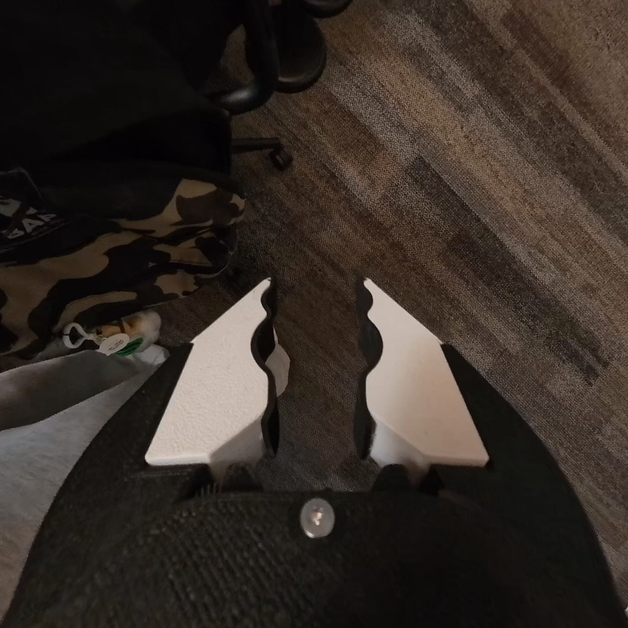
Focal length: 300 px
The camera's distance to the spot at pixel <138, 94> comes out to 129 mm.
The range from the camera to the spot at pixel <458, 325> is 1012 mm.
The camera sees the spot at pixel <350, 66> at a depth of 927 mm.
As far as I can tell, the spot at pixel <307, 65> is 887 mm from the camera.
